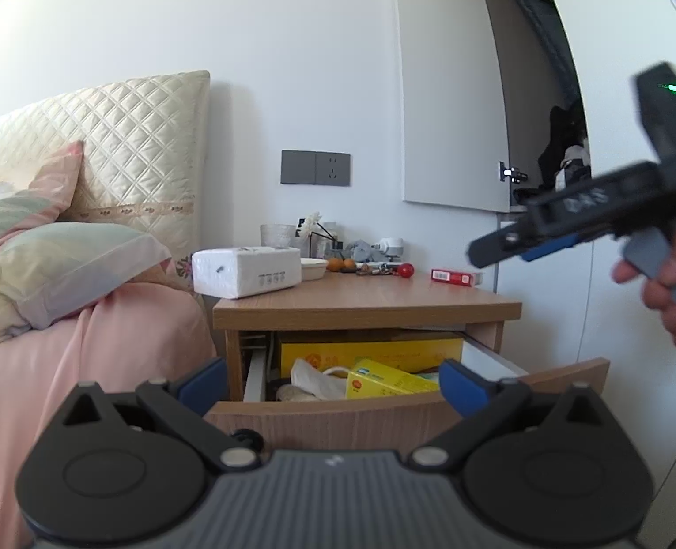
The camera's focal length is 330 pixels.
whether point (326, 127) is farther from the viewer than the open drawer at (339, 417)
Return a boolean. true
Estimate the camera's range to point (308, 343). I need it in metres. approximately 0.407 metres
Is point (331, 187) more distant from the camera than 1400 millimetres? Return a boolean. false
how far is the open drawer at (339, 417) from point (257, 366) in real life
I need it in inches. approximately 8.0 inches
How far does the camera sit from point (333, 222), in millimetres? approximately 777 millimetres
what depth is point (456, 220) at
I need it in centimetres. approximately 88.7 centimetres
